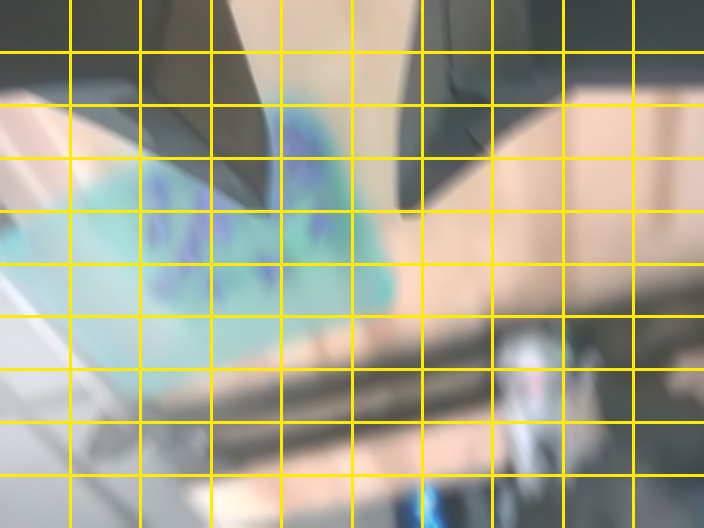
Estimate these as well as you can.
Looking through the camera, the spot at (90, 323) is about 29 centimetres away.
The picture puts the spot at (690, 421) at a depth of 26 centimetres.
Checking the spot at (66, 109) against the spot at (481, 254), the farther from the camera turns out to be the spot at (481, 254).
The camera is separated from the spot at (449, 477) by 49 centimetres.
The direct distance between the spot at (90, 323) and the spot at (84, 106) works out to 27 centimetres.
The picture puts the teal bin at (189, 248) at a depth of 32 centimetres.
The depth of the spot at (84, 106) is 6 centimetres.
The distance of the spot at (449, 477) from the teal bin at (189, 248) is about 35 centimetres.
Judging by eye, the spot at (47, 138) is 28 centimetres from the camera.
